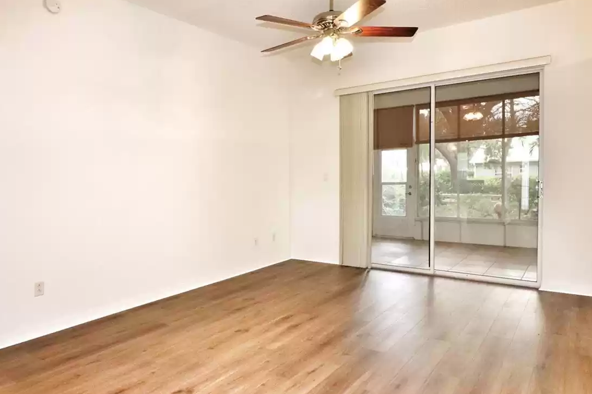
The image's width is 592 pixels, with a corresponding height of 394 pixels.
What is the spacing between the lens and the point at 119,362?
113 inches

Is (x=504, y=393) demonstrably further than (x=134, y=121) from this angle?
No

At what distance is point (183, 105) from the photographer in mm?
4484

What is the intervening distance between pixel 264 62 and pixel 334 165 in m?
1.77

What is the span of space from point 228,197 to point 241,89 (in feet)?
4.70

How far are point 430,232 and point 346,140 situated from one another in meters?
1.64

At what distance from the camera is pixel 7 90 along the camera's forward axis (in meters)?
3.00

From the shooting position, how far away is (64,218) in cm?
343

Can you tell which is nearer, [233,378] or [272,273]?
[233,378]

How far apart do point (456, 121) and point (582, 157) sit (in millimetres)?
1337

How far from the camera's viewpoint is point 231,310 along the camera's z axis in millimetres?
4009

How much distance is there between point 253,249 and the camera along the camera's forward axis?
223 inches

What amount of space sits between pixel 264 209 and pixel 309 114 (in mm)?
1591

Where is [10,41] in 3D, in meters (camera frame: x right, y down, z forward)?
(-2.23, -1.21, 2.99)

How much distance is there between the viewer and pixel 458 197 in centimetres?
539

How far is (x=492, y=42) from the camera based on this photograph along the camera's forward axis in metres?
4.85

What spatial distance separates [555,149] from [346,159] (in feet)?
7.81

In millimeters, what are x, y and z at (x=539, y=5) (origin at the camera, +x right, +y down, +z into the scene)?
(2562, -2045, 4544)

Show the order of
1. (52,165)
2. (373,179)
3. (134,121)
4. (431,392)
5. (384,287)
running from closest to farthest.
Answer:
(431,392)
(52,165)
(134,121)
(384,287)
(373,179)

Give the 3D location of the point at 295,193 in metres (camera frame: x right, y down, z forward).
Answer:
(-0.02, -0.05, 6.35)

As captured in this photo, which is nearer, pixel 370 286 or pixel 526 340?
pixel 526 340

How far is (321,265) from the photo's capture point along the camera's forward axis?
600 centimetres

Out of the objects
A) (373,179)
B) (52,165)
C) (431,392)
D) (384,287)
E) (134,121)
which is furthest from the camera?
(373,179)
